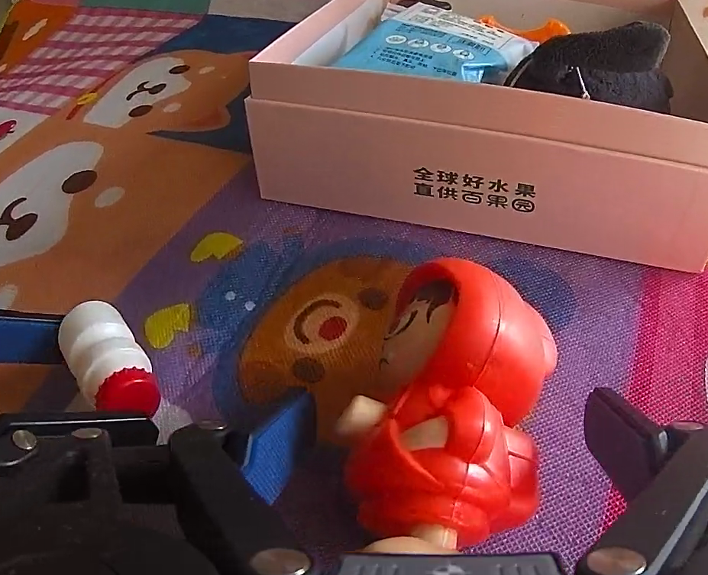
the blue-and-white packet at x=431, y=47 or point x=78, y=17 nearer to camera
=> The blue-and-white packet at x=431, y=47
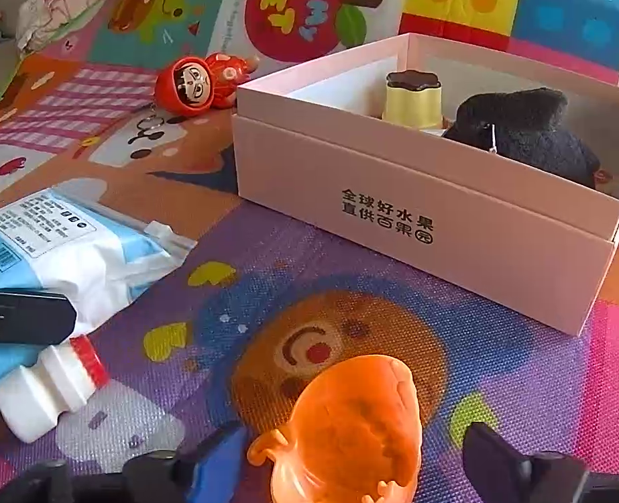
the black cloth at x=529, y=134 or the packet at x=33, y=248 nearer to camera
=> The packet
